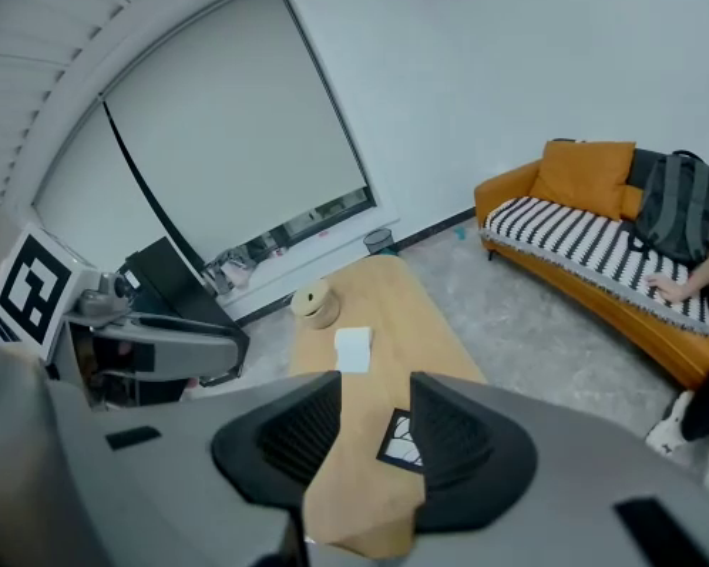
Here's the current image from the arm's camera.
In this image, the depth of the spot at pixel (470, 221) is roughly 66 in.
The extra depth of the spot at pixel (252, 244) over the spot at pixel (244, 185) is 14 in.
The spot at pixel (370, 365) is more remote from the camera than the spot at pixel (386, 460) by 8 in.
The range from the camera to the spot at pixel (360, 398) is 19 in.
